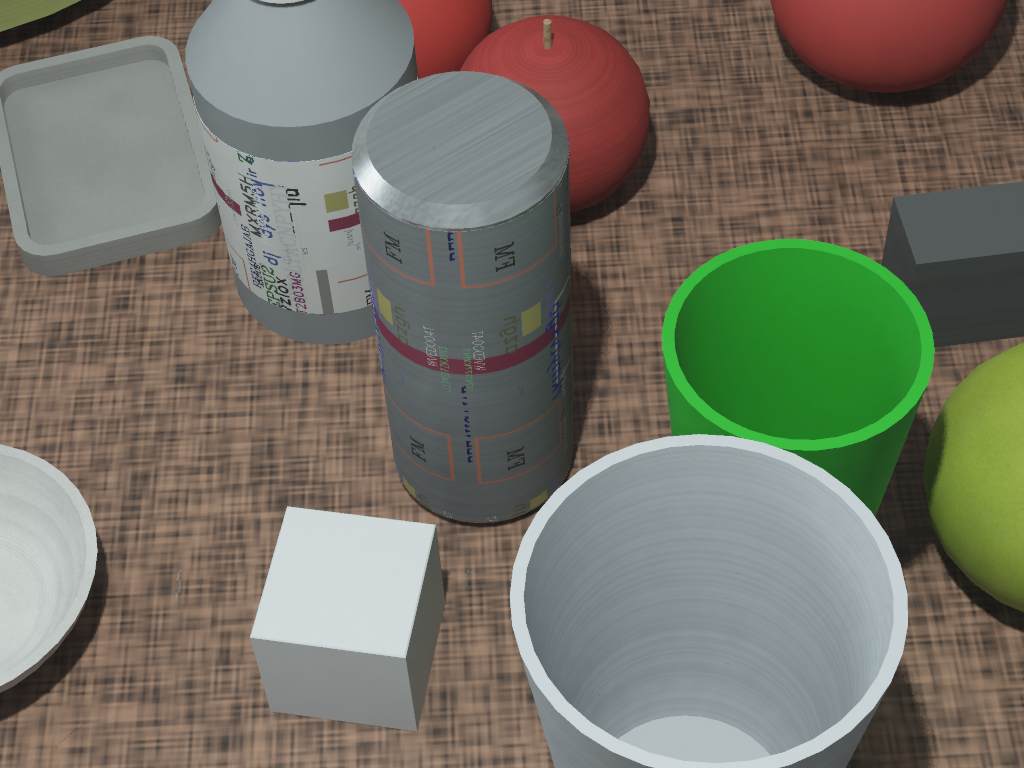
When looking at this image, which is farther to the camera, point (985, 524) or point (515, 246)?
point (985, 524)

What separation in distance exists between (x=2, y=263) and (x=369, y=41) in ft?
0.553

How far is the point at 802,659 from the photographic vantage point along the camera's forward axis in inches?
18.64

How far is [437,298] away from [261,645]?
0.101m

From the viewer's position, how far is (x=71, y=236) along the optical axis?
63.0 cm

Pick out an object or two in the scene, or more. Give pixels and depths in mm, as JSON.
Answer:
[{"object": "can", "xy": [471, 289], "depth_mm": 473}]

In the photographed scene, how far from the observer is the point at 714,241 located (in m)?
0.623

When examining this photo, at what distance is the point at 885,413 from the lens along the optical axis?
1.624ft

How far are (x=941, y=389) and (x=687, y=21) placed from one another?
179 millimetres

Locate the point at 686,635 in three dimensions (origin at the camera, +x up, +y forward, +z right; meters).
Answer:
(-0.064, 0.491, 0.044)

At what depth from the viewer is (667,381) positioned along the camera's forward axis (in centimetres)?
47.0

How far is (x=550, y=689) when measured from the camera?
40.3cm

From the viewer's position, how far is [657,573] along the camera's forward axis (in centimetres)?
47.1

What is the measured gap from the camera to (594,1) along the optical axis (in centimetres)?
69.4

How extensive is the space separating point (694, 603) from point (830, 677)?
40 millimetres

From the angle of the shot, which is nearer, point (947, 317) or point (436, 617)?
point (436, 617)

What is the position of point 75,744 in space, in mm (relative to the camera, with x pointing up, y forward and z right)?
(-97, 522, -118)

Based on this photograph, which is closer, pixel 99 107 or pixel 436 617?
pixel 436 617
